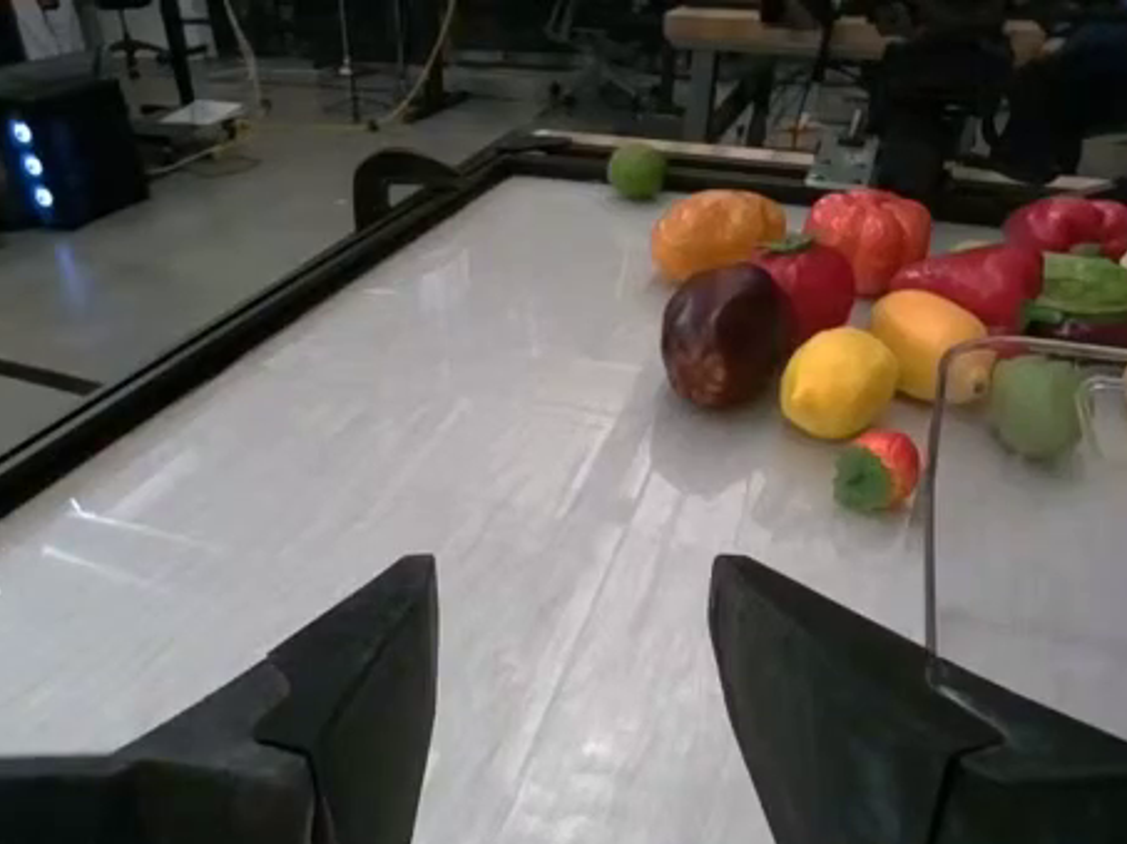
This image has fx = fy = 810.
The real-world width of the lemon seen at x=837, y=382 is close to 4.8 centimetres.
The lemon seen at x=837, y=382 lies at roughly 38.1 centimetres from the camera.
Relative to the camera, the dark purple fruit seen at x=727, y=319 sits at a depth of 39.9 centimetres.
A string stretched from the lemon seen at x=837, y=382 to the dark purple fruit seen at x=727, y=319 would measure 6.0 centimetres.
